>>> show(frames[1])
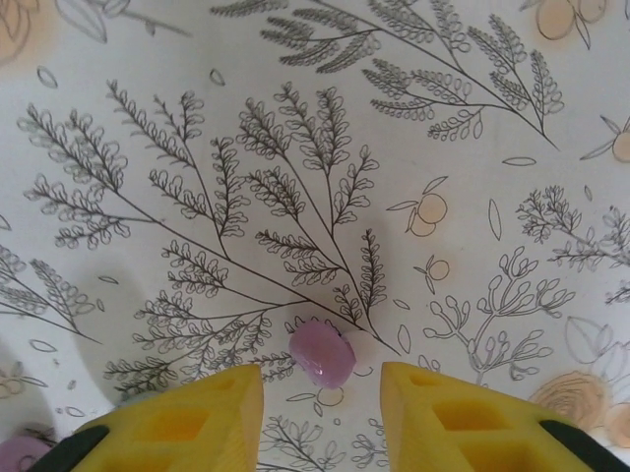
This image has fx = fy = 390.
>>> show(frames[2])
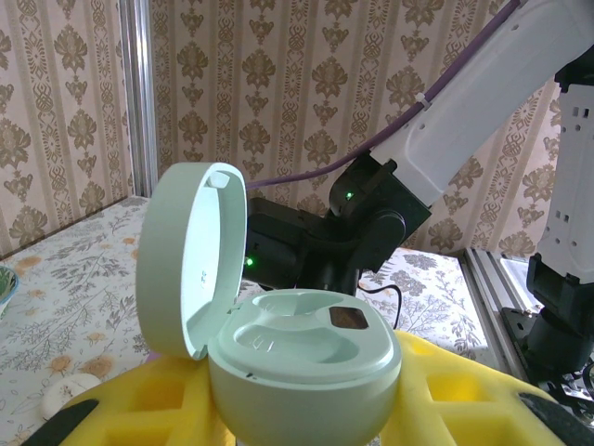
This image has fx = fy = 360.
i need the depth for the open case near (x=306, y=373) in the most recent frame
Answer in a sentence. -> The camera is 6.6cm from the open case near (x=306, y=373) in the most recent frame.
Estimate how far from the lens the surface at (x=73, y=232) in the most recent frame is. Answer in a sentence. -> The camera is 63.2cm from the surface at (x=73, y=232) in the most recent frame.
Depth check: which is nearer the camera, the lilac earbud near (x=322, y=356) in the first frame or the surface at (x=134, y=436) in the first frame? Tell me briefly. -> The surface at (x=134, y=436) in the first frame.
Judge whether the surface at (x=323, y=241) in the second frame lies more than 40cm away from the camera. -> no
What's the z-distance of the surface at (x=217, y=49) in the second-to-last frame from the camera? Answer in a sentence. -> Its depth is about 9.1cm.
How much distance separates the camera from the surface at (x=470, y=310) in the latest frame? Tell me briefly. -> Looks like 54.6cm.
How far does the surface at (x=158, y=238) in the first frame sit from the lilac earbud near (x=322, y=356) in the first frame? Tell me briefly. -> About 5.8cm apart.
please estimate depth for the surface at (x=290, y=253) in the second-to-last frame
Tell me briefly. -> Roughly 11.0cm from the viewpoint.
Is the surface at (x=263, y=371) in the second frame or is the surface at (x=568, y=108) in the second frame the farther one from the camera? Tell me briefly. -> Farther: the surface at (x=568, y=108) in the second frame
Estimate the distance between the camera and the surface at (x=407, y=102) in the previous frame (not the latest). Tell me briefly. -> 10.3cm or so.
